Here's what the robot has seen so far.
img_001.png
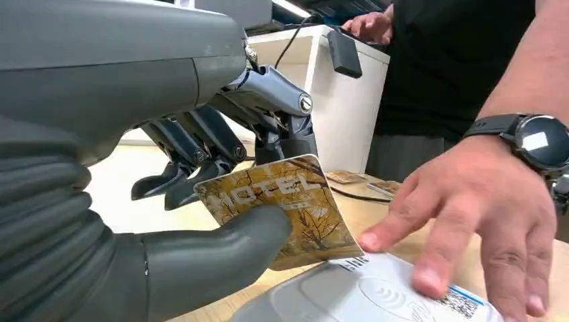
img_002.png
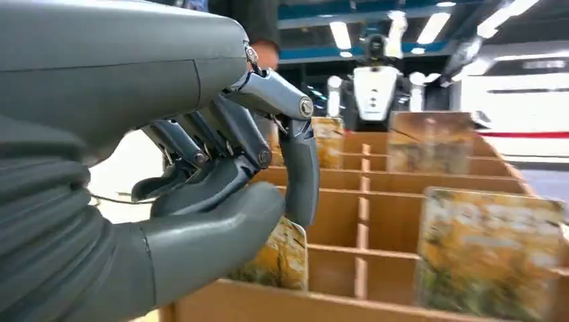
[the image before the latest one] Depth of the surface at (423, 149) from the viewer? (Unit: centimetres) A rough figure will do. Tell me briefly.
66 centimeters from the camera.
